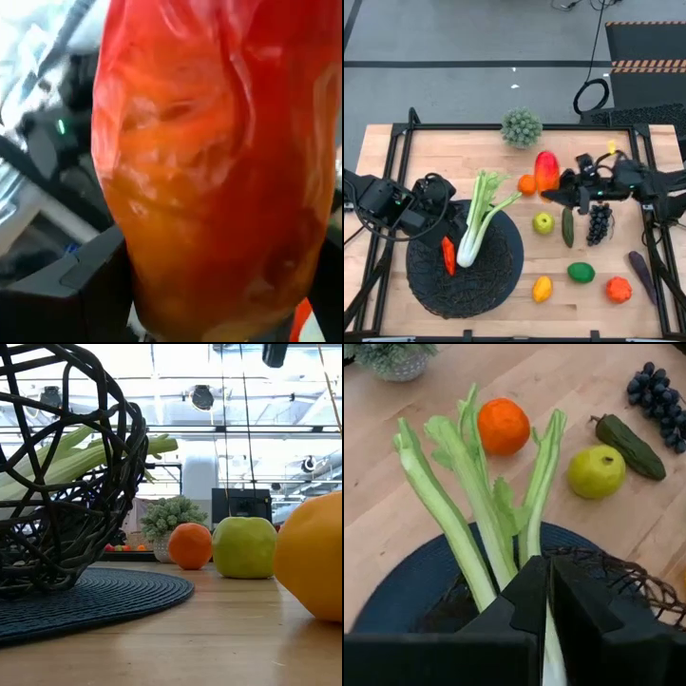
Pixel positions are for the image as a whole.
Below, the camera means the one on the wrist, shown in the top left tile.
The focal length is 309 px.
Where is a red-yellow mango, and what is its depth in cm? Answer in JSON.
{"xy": [217, 161], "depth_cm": 6.5}
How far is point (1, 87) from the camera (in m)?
3.54
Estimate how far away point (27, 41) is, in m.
3.46
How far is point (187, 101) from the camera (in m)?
0.07
